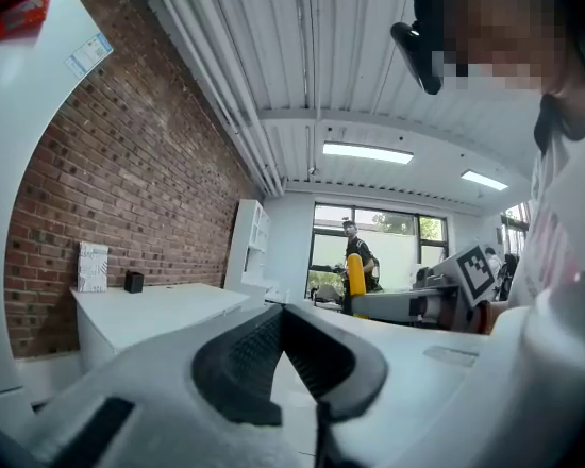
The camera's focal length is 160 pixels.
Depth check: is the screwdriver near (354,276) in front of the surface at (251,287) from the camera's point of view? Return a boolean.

True

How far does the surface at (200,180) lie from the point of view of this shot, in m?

1.43 m

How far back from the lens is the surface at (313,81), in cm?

133 cm

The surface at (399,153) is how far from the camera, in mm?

1667 mm

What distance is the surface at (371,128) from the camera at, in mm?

1600 mm

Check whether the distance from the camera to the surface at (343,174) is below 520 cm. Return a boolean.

True

